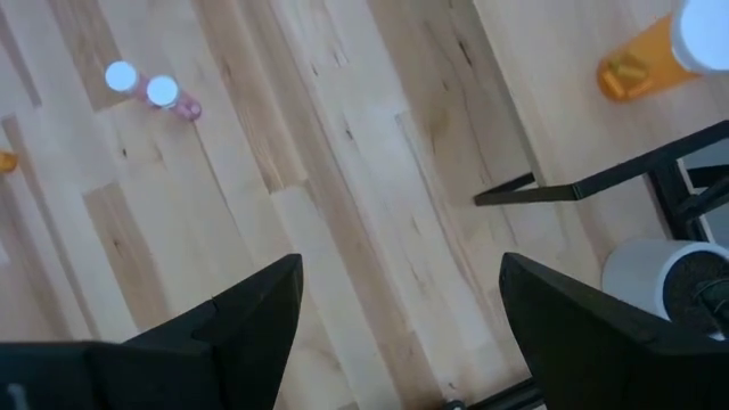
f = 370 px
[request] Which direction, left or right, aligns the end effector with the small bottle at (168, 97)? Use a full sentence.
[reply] The lateral correction needed for the small bottle at (168, 97) is to the left.
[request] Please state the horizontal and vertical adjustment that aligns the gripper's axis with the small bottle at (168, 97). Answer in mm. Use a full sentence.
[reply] The alignment correction needed for the small bottle at (168, 97) in the tool frame is 188 millimeters to the left and 32 millimeters up.
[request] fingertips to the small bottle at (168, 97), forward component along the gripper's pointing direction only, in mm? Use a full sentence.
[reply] Ignoring sideways offset, the small bottle at (168, 97) is ahead of the fingertips along the tool axis by 241 millimeters.
